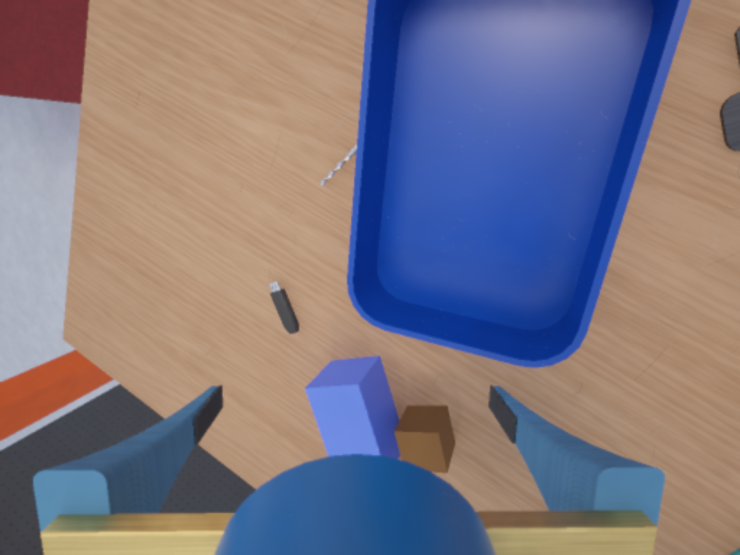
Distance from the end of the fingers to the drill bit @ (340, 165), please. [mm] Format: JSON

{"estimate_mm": 151}

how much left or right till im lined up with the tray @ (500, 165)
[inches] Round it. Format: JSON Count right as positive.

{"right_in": 3}

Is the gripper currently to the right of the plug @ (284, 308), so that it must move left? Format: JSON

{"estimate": true}

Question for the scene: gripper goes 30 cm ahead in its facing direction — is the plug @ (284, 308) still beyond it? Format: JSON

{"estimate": false}

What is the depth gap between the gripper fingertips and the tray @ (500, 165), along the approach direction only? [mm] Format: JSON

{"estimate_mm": 71}

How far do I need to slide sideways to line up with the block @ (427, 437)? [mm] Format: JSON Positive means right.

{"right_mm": 44}

